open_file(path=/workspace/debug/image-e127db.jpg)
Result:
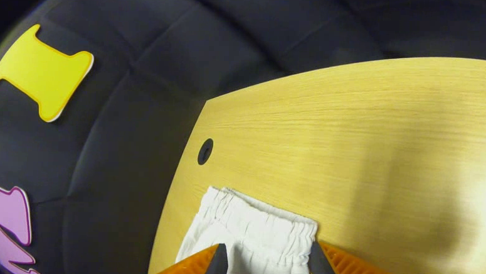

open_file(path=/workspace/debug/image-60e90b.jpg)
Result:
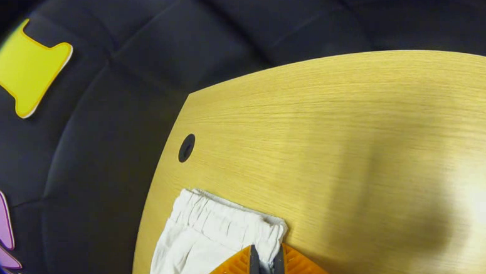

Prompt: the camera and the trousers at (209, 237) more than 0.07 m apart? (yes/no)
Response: Yes

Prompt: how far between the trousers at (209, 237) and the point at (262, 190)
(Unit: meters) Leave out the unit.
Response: 0.071

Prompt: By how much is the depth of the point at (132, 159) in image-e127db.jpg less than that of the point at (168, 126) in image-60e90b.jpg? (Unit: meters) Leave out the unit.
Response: 0.073

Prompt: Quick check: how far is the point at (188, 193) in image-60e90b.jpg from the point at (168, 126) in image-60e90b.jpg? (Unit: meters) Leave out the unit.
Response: 0.340

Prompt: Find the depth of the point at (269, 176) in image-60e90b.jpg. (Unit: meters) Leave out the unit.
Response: 0.170

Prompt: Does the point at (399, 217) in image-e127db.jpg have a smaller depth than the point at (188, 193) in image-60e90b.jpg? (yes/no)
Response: Yes

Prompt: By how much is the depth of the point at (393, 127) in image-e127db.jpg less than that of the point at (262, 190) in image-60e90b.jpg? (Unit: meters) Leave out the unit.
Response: 0.045

